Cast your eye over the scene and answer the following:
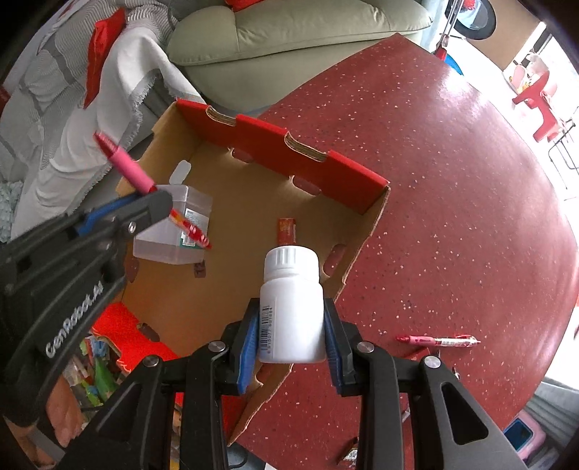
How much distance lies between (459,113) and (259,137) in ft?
1.080

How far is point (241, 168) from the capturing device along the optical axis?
255mm

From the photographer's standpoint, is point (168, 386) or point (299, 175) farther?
point (299, 175)

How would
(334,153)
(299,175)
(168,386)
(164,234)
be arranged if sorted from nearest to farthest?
(168,386) < (334,153) < (164,234) < (299,175)

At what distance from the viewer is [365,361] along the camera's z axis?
0.229ft

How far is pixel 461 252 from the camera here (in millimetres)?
221

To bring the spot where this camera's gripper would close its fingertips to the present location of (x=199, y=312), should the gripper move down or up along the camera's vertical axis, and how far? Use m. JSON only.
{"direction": "down", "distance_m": 0.040}

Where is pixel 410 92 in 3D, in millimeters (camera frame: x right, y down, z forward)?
(186, -242, 249)

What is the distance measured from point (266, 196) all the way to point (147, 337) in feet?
0.783

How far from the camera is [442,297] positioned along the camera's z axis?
21.9 cm

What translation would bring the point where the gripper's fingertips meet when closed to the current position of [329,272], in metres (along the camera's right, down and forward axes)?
(0.040, -0.009, 0.105)

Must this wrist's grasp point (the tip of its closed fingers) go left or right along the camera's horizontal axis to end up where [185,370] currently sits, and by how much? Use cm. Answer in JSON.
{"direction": "left", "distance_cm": 4.0}

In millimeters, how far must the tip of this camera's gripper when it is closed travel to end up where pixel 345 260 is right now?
85

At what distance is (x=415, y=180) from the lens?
237mm

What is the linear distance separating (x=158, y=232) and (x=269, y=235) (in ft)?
0.389

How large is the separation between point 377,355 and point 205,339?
0.227 m

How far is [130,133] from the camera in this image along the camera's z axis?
2.005ft

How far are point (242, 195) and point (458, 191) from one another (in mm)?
279

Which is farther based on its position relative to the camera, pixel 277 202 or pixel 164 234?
pixel 277 202

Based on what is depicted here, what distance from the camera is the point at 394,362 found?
0.217 feet

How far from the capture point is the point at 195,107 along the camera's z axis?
17.6cm

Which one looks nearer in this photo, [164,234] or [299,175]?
[164,234]

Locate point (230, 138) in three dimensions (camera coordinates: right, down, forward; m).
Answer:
(-0.066, -0.119, 0.218)

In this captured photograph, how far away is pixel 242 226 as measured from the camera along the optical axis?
0.810ft

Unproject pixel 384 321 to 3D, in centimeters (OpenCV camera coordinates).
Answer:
(10.3, 8.2, 22.4)

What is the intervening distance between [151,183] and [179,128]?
15.2 centimetres

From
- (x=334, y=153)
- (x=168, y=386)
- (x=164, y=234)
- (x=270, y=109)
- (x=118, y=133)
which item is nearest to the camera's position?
(x=168, y=386)
